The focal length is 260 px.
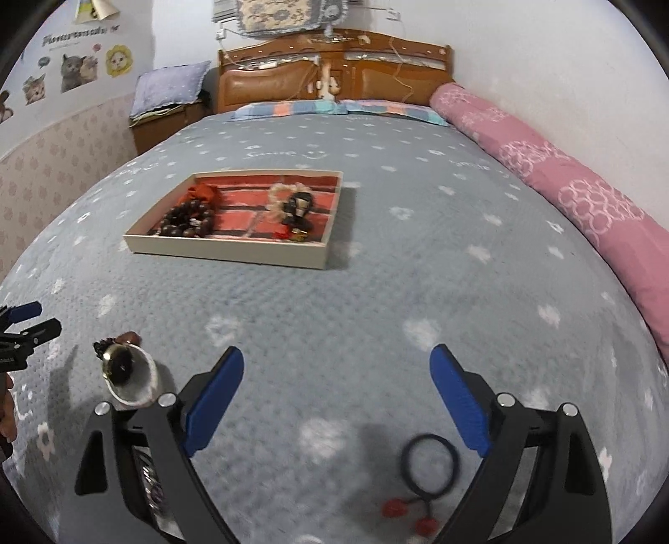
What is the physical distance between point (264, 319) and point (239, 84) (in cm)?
198.7

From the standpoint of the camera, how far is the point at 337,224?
37.6 cm

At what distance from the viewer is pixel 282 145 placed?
733 millimetres

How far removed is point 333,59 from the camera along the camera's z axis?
1373 mm

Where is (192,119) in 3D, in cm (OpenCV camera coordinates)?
(-105.3, -114.6, 142.8)

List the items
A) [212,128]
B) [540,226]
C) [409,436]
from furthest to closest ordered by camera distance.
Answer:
1. [212,128]
2. [540,226]
3. [409,436]

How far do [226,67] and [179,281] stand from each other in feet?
6.82

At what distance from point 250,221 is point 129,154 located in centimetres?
205.8

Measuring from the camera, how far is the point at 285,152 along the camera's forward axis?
0.67 meters

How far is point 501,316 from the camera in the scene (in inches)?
9.63

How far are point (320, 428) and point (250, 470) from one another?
6.4cm

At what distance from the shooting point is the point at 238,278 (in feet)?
0.95

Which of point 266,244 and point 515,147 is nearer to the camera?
point 266,244

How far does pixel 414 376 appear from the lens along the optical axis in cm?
20.3

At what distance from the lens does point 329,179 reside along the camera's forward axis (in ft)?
1.52

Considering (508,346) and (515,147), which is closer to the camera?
(508,346)

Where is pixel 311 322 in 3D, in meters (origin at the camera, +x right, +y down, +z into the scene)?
(-0.023, 0.046, 0.250)

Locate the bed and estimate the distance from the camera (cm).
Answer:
[376, 293], 27.7 cm

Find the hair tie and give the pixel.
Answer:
(431, 469)
